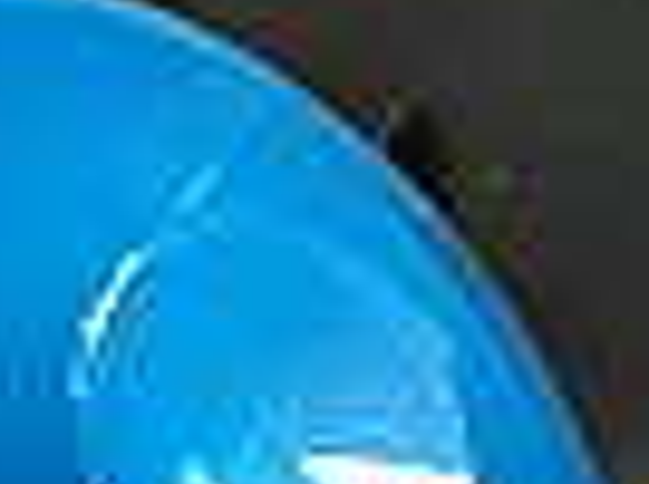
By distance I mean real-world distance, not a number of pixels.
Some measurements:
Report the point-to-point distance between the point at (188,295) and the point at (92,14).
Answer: roughly 7.3cm
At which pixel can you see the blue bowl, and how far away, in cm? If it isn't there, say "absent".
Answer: (72,382), 20.8cm
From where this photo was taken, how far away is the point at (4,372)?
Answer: roughly 20.3cm
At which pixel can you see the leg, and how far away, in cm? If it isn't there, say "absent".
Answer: absent
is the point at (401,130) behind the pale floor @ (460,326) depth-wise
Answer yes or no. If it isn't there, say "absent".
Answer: absent
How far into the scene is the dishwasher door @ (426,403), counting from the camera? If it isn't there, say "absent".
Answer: absent
